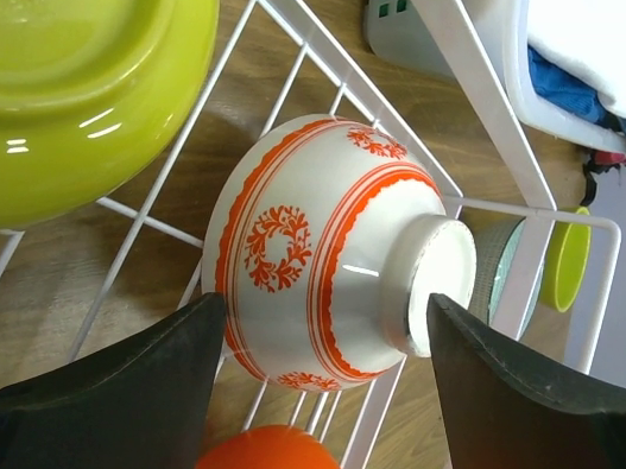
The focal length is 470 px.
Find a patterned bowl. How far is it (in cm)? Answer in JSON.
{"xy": [332, 245], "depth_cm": 13.9}
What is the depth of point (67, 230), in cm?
16.4
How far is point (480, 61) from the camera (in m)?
0.15
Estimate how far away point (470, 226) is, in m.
0.41
